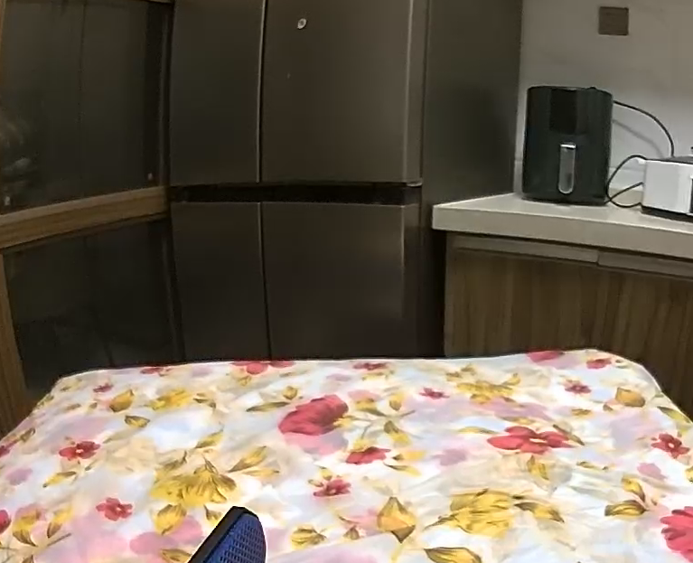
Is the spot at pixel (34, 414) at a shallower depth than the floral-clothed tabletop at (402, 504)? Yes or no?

no

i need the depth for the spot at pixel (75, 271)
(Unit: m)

About 1.278 m from the camera.

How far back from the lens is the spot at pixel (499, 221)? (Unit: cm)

It's roughly 105.1 cm from the lens.

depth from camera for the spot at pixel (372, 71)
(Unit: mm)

I'd say 1009 mm.

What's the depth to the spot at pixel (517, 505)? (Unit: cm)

Depth: 37.1 cm.

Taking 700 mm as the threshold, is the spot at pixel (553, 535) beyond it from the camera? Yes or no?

no

